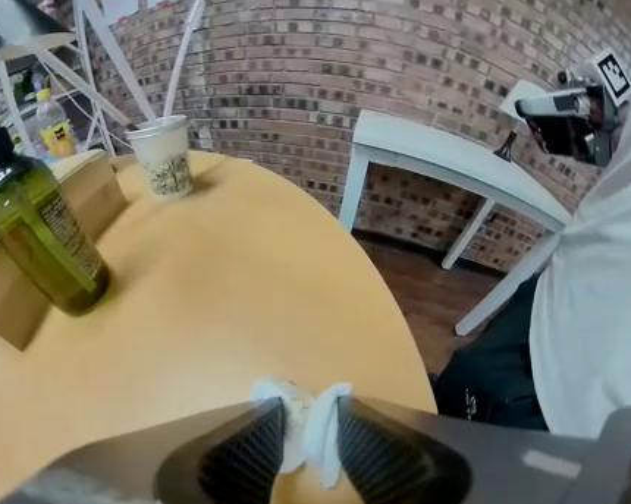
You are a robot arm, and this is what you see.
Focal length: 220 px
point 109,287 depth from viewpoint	15.2 centimeters
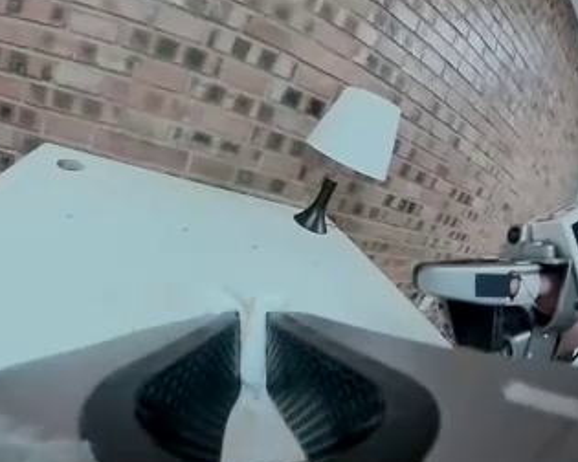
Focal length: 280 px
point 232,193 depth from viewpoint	71.4 centimeters
